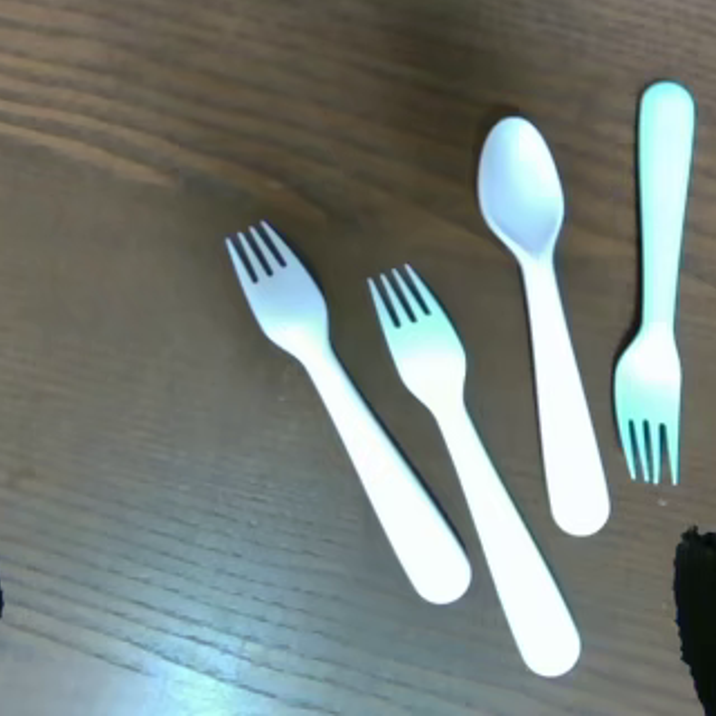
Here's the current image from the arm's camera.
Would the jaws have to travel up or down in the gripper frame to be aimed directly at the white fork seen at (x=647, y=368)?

down

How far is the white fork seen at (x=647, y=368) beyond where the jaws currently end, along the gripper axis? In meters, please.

0.171 meters

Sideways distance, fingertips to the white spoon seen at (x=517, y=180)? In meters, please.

0.076 meters right

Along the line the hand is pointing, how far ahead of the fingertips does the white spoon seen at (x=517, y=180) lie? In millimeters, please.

209 millimeters

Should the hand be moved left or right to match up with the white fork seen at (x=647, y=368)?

right

